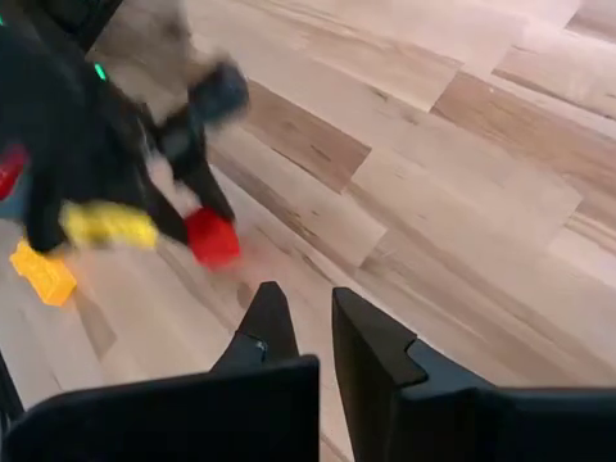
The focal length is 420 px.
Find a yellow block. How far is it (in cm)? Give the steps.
Position in the image: (46, 271)
Edge pixels: (30, 283), (54, 259)
Span in pixels = √((54 − 30)² + (283 − 259)²) = 34 px
Physical span ≈ 3.4 cm
Depth = focal length × physical span ÷ span in pixels = 420 × 3.4 ÷ 34 = 42.0 cm
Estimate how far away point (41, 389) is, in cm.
41.8
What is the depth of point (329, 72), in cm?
36.0
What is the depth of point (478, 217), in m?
0.271
